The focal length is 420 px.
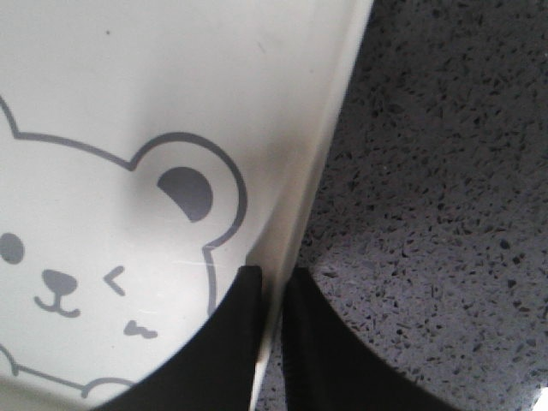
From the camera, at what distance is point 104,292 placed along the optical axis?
6.06 inches

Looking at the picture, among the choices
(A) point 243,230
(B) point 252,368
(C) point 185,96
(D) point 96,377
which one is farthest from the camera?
(D) point 96,377

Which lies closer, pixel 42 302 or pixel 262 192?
pixel 262 192

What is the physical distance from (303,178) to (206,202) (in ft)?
0.12

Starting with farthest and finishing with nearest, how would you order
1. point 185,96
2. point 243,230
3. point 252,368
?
1. point 243,230
2. point 185,96
3. point 252,368

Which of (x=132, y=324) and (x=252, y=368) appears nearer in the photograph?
(x=252, y=368)

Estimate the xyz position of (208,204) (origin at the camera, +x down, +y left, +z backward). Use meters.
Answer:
(0.004, 0.021, -0.140)

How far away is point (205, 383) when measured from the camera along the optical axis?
65mm

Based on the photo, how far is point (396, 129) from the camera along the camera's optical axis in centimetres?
13.8

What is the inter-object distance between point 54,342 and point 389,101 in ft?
0.49

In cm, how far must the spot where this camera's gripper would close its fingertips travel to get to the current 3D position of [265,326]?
1.0

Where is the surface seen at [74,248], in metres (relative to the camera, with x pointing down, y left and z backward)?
(0.020, 0.070, -0.151)

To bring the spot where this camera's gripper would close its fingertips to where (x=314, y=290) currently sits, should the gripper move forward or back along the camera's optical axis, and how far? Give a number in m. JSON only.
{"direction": "back", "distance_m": 0.019}

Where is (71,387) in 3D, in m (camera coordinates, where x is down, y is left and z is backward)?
(0.077, 0.079, -0.167)

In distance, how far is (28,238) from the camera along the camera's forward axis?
0.497 feet

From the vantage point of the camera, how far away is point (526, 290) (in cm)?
14.3

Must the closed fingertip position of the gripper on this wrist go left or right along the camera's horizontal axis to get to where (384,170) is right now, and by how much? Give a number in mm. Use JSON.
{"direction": "right", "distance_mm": 37}

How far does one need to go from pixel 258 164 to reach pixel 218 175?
1.3 centimetres

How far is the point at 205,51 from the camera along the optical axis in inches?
4.69

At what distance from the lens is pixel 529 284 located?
142 mm

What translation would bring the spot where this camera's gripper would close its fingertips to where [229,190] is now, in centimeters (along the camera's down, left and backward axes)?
(-3.0, 1.4, -1.6)

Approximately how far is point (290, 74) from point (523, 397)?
0.448 ft

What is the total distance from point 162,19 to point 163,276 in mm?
85

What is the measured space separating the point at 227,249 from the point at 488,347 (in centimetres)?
9.6

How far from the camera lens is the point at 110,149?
5.05 inches

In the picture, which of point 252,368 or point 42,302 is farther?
point 42,302

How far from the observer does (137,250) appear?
14.8 centimetres
